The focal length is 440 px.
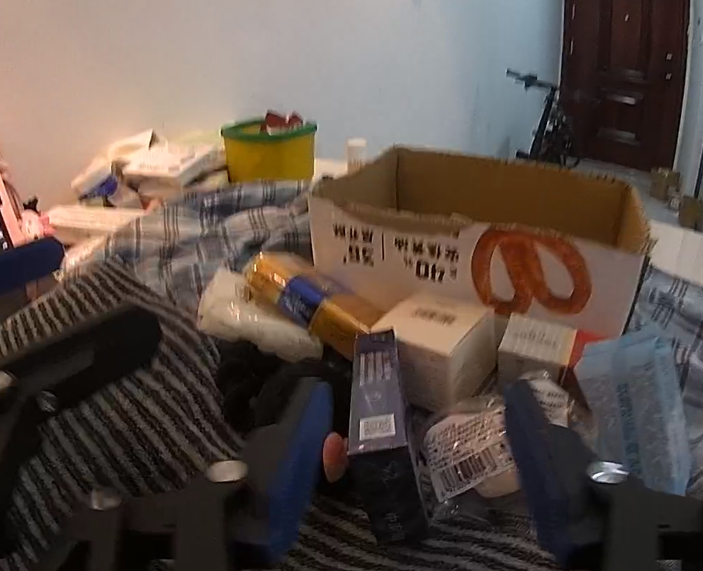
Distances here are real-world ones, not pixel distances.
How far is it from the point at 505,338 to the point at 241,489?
16.5 centimetres

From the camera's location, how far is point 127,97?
0.667 metres

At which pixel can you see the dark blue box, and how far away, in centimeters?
[381, 427], 14.2 centimeters

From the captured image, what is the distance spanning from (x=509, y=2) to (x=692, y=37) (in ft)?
6.872

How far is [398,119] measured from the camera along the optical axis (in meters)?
1.424

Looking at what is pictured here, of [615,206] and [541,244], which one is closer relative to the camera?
[541,244]

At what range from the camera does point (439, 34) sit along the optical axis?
1.479m

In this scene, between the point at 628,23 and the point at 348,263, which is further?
the point at 628,23

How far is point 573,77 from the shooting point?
3.341 meters

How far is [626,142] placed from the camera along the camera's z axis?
10.826ft

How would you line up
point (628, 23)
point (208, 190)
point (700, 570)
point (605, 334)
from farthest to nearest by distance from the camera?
point (628, 23) > point (208, 190) > point (605, 334) > point (700, 570)

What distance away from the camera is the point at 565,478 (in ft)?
0.230

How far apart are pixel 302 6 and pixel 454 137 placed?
1083 mm

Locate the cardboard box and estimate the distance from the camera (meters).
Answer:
(484, 243), 0.229 meters

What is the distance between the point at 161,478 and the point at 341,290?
165mm

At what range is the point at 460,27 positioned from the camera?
159.8cm

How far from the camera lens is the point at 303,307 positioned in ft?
0.825

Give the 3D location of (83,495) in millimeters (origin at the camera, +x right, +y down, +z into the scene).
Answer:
(-116, 87, 142)

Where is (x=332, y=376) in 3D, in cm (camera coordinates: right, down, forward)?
(-0.9, 4.2, 19.7)
